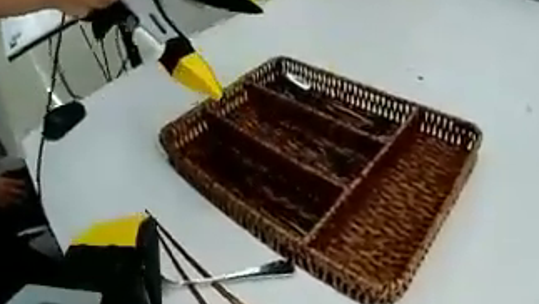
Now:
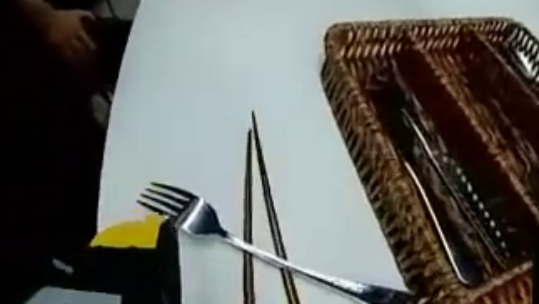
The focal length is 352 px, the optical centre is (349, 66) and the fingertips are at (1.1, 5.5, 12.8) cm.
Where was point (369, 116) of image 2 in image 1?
[207, 176]
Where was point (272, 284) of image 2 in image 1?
[213, 293]
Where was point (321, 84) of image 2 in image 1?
[174, 170]
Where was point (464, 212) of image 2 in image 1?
[294, 200]
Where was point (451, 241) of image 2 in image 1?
[296, 220]
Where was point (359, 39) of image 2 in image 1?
[181, 130]
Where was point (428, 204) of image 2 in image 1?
[270, 207]
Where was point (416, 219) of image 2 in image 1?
[256, 217]
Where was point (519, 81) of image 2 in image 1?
[293, 100]
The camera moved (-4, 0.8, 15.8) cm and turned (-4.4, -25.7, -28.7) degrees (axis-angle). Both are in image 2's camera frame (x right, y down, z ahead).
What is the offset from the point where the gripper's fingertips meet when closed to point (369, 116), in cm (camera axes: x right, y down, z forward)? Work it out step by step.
Match in image 1: (207, 176)
Lens distortion: too large to triangulate
Depth ≈ 24.2 cm
Right of the camera = (x - centre x) · depth / focal length = (369 - 349) · 24.2 / 352 = 1.4 cm
Down from the camera = (y - centre y) · depth / focal length = (116 - 66) · 24.2 / 352 = 3.4 cm
Offset = (right, down, depth) - fingertips = (1.4, 3.4, 24.2) - (1.1, 5.5, 12.8) = (0.3, -2.1, 11.4) cm
Would closing now pinch that exact spot? no
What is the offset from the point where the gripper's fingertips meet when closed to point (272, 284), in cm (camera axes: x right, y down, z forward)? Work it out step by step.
Match in image 1: (213, 293)
Lens distortion: noticeable, but triangulation still works here
Corrected for the turn = (213, 293) rotated by (4.4, 25.7, 28.7) degrees = (302, 191)
Parallax in y = 191 - 284 = -93 px
Pixels from centre = 191 - 66 = 125 px
Depth = (focal length · move down - pixels from centre · move ahead) / parallax = (352 · 0.8 - 125 · 15.8) / (-93) = (281.6 - 1975) / (-93) = -1693.4 / (-93) = 18.2 cm
Right of the camera ≈ -4.7 cm
Down from the camera ≈ 13.4 cm
Offset = (right, down, depth) - fingertips = (-4.7, 13.4, 18.2) - (1.1, 5.5, 12.8) = (-5.8, 7.9, 5.4) cm
Would closing now pinch that exact spot? no
